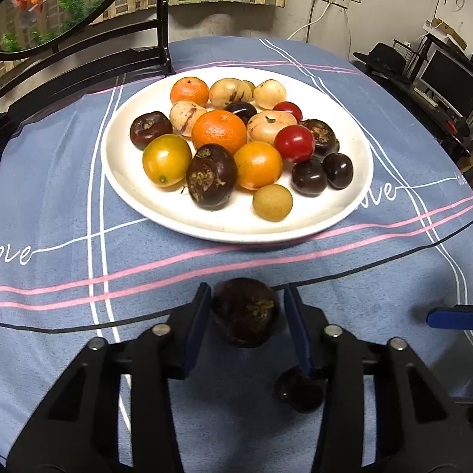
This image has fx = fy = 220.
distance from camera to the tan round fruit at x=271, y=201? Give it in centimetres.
14.8 centimetres
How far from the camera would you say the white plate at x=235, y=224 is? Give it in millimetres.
157 millimetres
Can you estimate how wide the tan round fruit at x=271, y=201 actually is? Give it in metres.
0.027 metres
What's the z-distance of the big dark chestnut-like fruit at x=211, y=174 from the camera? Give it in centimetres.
13.8 centimetres
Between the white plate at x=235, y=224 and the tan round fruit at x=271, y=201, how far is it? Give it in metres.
0.030 metres
